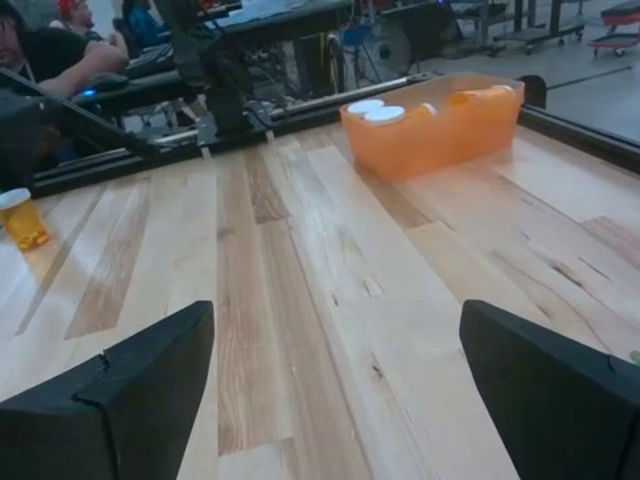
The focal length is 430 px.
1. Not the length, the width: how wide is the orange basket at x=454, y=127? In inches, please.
~8.0 in.
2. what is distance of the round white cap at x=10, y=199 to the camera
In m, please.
~0.507 m.
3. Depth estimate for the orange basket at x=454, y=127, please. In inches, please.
~18.9 in.
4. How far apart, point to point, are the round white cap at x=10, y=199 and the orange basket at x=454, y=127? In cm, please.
~52.6 cm.
